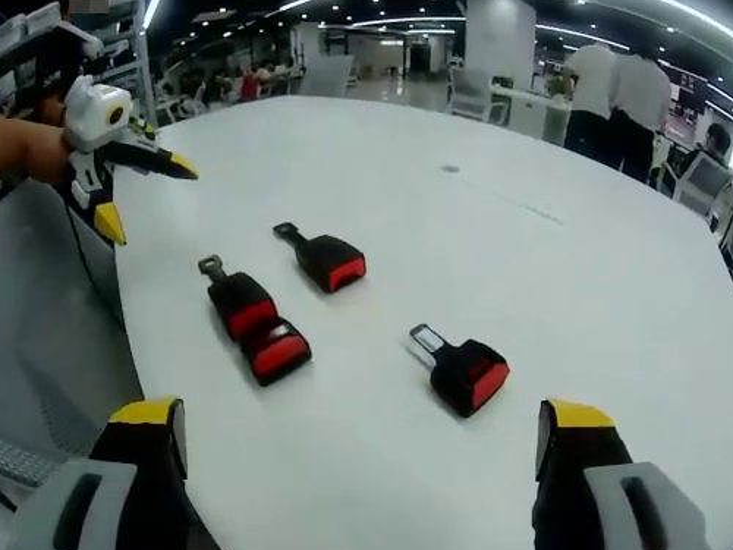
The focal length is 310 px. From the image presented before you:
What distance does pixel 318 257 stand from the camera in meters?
0.331

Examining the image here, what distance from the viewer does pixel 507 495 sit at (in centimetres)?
16.2

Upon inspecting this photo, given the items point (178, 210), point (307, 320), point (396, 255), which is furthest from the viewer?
point (178, 210)

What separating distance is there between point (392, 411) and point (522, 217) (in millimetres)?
431

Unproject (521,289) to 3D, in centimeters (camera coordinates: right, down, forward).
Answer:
(18.6, 1.7, 34.2)

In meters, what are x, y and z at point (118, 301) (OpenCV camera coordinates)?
(-0.326, 0.035, 0.313)

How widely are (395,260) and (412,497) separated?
274mm

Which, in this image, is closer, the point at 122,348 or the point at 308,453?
the point at 308,453

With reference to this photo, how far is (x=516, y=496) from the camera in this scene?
0.160m

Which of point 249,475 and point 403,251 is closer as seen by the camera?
point 249,475

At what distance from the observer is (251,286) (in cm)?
28.8

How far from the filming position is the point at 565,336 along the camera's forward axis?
281 mm

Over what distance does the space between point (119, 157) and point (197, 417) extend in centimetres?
31.1

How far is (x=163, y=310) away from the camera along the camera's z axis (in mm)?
301

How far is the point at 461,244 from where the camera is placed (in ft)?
1.377

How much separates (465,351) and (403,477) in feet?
0.355

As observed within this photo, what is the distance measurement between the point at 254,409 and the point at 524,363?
241 millimetres

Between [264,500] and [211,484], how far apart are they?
4.1 cm

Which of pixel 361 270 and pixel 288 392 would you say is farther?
pixel 361 270

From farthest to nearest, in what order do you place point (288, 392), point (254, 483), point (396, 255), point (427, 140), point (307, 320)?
point (427, 140), point (396, 255), point (307, 320), point (288, 392), point (254, 483)

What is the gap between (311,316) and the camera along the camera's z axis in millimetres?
305

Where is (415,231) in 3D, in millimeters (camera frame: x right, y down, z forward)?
(71, -64, 444)

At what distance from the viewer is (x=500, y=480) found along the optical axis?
0.173m
